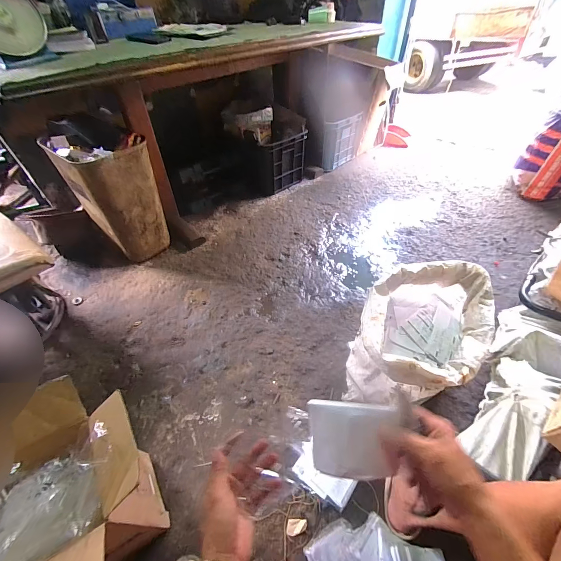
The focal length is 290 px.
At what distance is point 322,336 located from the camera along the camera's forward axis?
3.507ft

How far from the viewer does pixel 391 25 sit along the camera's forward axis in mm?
1741

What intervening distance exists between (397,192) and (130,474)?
181.6cm

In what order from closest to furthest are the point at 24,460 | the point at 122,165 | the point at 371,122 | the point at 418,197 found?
the point at 24,460
the point at 122,165
the point at 418,197
the point at 371,122

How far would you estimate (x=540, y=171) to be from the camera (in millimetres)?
1517

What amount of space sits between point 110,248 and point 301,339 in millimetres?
961

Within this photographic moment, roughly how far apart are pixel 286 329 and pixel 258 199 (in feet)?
3.009

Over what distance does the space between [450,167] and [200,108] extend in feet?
5.359

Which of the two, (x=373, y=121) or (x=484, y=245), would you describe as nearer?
(x=484, y=245)

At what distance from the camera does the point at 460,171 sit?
186.0cm

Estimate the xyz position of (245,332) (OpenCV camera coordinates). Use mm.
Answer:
(-132, 200, 1090)

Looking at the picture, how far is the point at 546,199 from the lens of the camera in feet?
5.245

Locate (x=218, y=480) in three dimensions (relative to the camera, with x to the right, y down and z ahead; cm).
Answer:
(-8.7, 28.0, 39.9)

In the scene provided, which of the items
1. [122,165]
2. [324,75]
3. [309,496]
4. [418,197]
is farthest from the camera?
[418,197]

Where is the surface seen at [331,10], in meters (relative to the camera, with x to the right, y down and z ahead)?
(0.255, -1.339, 1.414)

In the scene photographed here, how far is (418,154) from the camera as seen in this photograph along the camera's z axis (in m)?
2.065

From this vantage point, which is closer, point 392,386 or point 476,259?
point 392,386

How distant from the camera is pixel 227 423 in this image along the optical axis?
2.763 feet

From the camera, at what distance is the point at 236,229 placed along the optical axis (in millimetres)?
1520

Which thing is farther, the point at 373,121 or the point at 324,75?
the point at 373,121

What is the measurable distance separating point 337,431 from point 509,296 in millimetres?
1129

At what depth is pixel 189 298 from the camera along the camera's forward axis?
1.209 metres

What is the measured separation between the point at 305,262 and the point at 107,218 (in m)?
0.858
